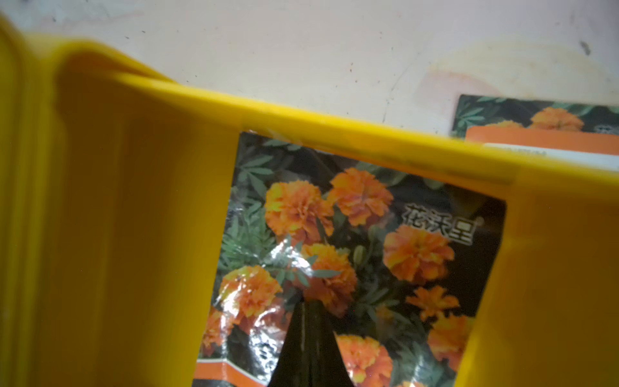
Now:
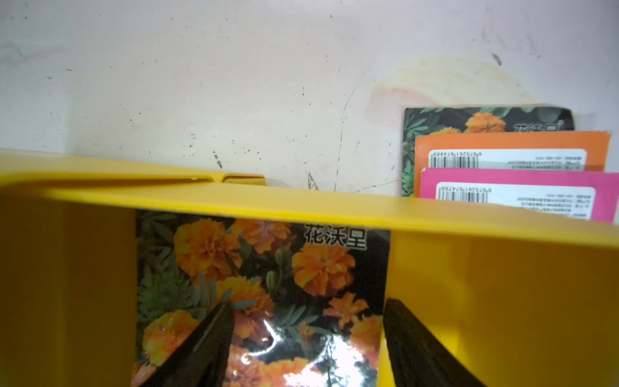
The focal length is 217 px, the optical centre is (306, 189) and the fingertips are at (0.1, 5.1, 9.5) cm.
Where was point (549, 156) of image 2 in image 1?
out of view
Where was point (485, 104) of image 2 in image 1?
[560, 99]
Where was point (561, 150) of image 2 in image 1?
out of view
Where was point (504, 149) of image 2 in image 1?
[579, 151]
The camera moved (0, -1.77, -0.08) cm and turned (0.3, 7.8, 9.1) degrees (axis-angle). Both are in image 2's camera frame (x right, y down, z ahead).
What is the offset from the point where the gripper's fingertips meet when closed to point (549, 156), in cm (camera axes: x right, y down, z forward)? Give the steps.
Match in image 1: out of view, so can't triangulate
Depth ≈ 14.6 cm
Right of the camera = (x − centre x) × depth ÷ focal length = (549 − 306) × 14.6 ÷ 217 = 16.3 cm
Down from the camera = (y − centre y) × depth ÷ focal length = (156 − 189) × 14.6 ÷ 217 = -2.2 cm
From the fingertips = (right, down, depth) − fingertips = (16.3, -2.2, 14.6) − (0.1, 5.1, 9.5) = (16.2, -7.3, 5.1) cm
Is that point where the fingertips would close? no
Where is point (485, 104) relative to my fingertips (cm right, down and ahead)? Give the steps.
Match in image 1: (560, 99)
Lens distortion: small
With the camera's turn undone = (560, 99) rotated by (-0.3, -7.8, -9.1) degrees = (485, 80)
Parallax in y = 80 − 104 = -24 px
Pixels from centre = 80 − 189 = -109 px
Depth = (focal length × move down − pixels from centre × move ahead) ÷ parallax = (217 × (-1.77) − (-109) × (-0.08)) ÷ (-24) = (-384.09 − 8.72) ÷ (-24) = -392.81 ÷ (-24) = 16.4 cm
Right of the camera ≈ 13.6 cm
Down from the camera ≈ -6.0 cm
From the fingertips = (right, down, depth) − fingertips = (13.6, -6.0, 16.4) − (0.1, 5.1, 9.5) = (13.5, -11.1, 6.9) cm
Is that point where the fingertips would close? no
